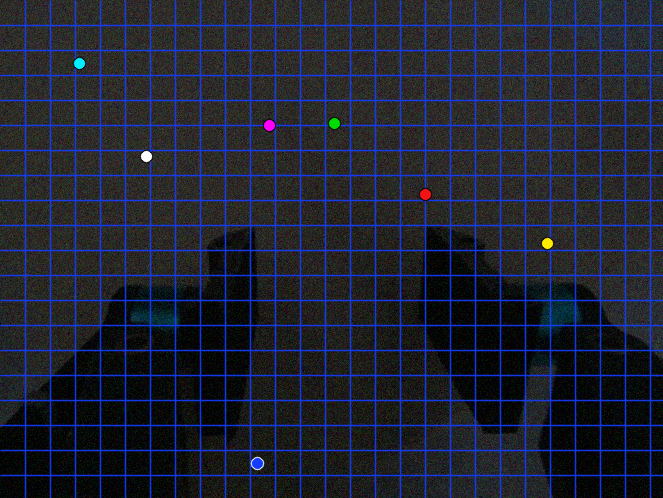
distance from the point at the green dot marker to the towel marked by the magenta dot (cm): 2
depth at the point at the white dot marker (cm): 14
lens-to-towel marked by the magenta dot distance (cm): 15
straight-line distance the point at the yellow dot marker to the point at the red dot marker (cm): 3
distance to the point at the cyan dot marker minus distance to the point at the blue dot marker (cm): 7
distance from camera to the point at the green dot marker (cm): 15
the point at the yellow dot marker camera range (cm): 12
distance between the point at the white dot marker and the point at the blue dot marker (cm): 10
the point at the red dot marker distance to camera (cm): 14
